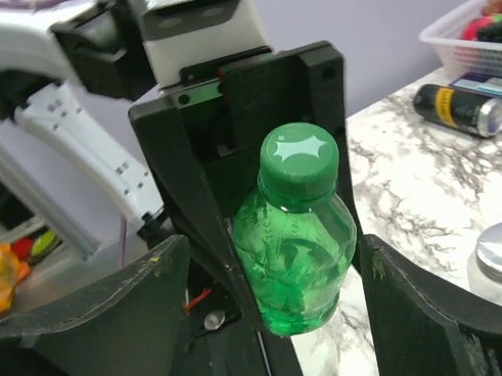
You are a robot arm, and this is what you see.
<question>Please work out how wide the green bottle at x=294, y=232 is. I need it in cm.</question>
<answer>about 5.7 centimeters</answer>
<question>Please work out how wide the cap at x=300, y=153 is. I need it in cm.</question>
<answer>about 2.9 centimeters</answer>
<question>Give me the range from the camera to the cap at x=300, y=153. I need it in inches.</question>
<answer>about 5.8 inches</answer>
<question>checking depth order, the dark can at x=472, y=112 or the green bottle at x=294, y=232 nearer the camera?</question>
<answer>the green bottle</answer>
